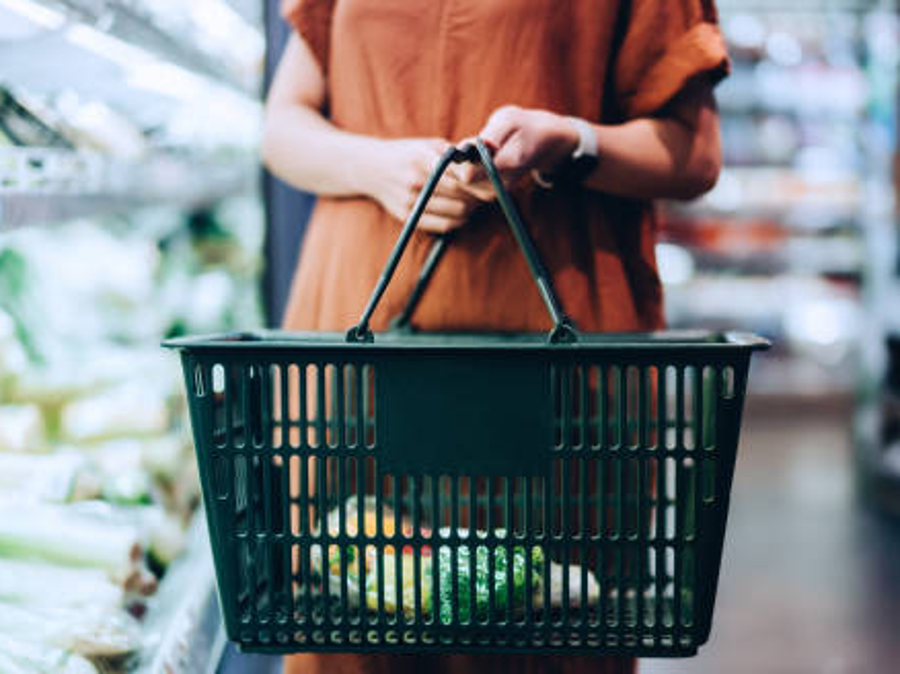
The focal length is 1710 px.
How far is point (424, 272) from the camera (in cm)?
144.6
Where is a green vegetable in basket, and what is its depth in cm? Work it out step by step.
Location: (485, 582)
Endpoints: (438, 598), (545, 564)
Apparent size = √((545 − 438)² + (598 − 564)²) = 112 px
Physical size ≈ 8.1 cm
Depth = focal length × physical size / apparent size = 1710 × 8.1 / 112 = 123.7 cm
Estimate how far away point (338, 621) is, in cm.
125.0
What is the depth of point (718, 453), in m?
1.205
